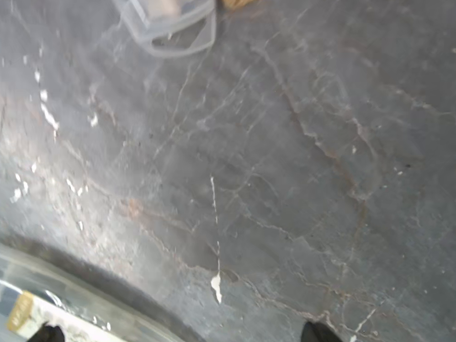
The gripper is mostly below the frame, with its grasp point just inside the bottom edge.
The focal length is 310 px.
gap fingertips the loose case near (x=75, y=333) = 3.5 in
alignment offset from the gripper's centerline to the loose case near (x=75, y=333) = 2.2 in to the left, then 2.1 in down
